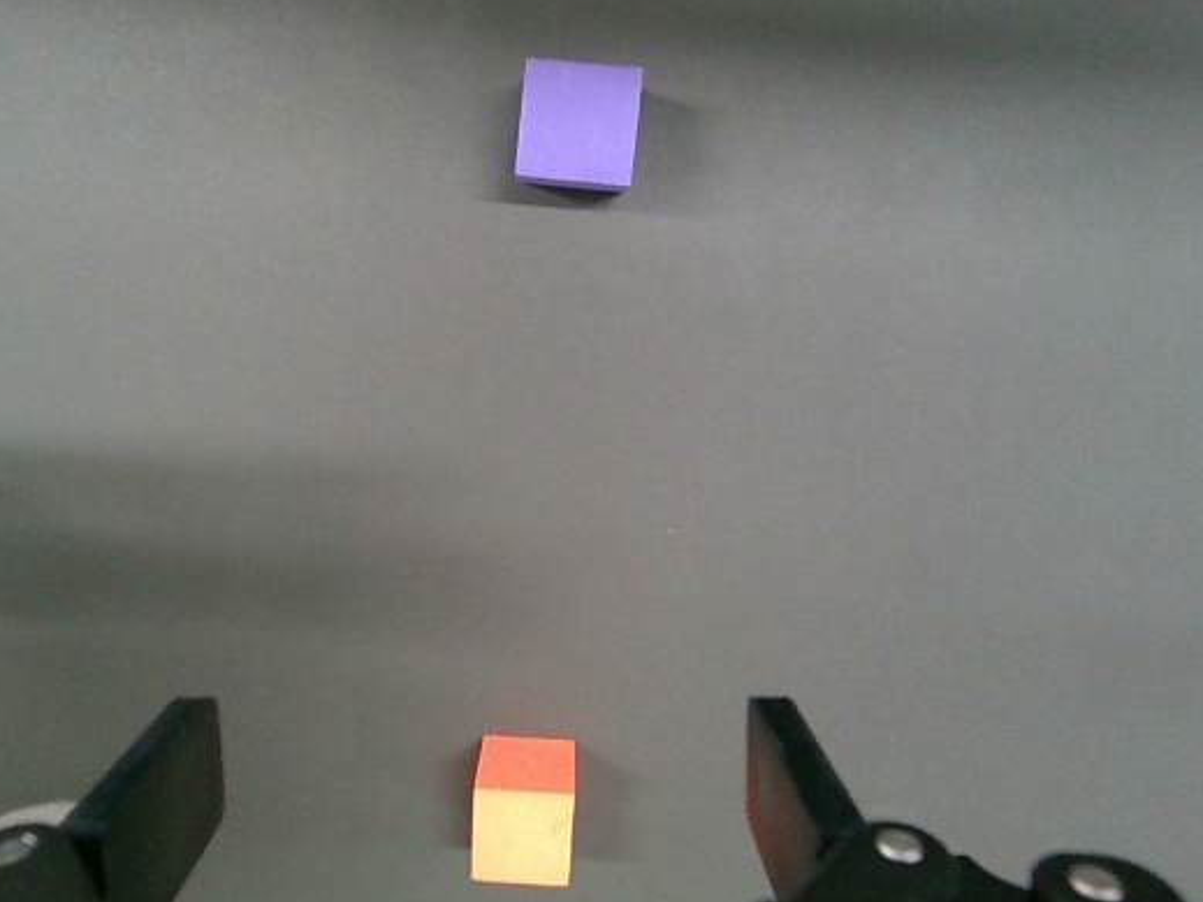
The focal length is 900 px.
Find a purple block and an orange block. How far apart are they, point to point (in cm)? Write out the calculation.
Purple block: pixel (582, 124), depth ≈ 46.3 cm
Orange block: pixel (525, 808), depth ≈ 53.1 cm
Difference across the image ≈ 38.5 cm
Depth difference = 53.1 - 46.3 = 6.8 cm
Distance = sqrt(difference across the image^2 + depth difference^2) = sqrt(38.5^2 + 6.8^2) = 39.1 cm
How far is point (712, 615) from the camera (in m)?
0.569
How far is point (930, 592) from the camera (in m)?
0.560
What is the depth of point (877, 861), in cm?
10.1
